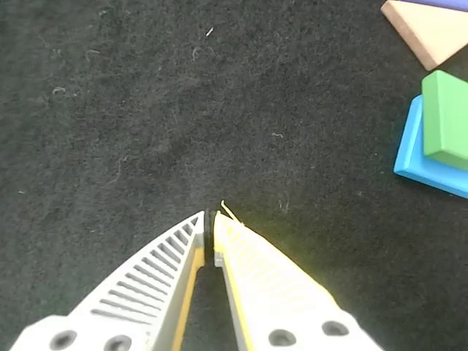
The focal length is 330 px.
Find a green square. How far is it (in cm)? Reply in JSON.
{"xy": [444, 91], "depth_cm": 12.9}
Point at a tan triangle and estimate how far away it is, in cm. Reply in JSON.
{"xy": [434, 32], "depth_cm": 13.8}
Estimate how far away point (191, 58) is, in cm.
14.4
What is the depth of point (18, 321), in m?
0.133
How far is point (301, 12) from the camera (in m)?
0.146
